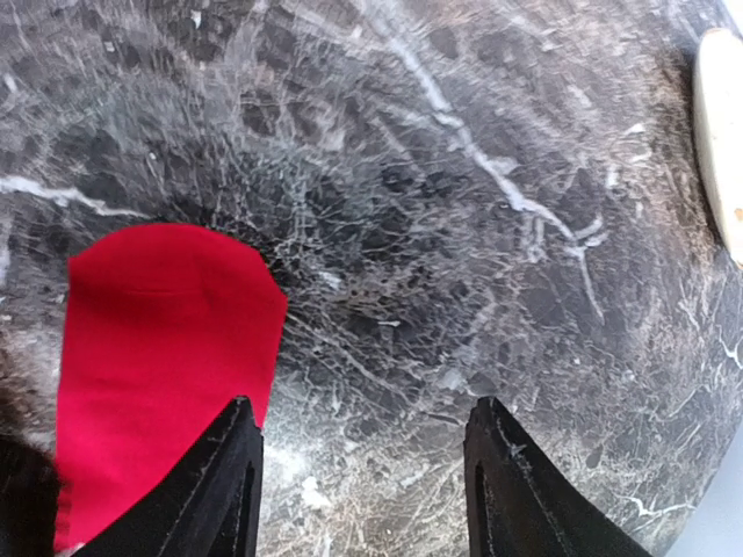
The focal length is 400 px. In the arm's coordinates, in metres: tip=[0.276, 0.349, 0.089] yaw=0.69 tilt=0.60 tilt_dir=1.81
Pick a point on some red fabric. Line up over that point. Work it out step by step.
Red fabric: at (177, 308)
Where the gripper would land: (312, 346)
Offset right in the image ≈ -0.049 m
Offset up in the image ≈ 0.016 m
Image right, in the arm's axes = (cos(yaw), sin(yaw)) = (cos(0.69), sin(0.69)) = (0.771, 0.637)
Image up, in the arm's axes = (-sin(yaw), cos(yaw)) = (-0.637, 0.771)
Move = offset right · image right + offset up · image up = -0.049 · (0.771, 0.637) + 0.016 · (-0.637, 0.771) = (-0.048, -0.019) m
Target = tip + move = (0.276, 0.349) + (-0.048, -0.019) = (0.228, 0.330) m
Length of the move = √((-0.048)² + (-0.019)²) = 0.052 m
Lined up before moving (within 0.02 m)? 0.052 ≥ 0.02, so no
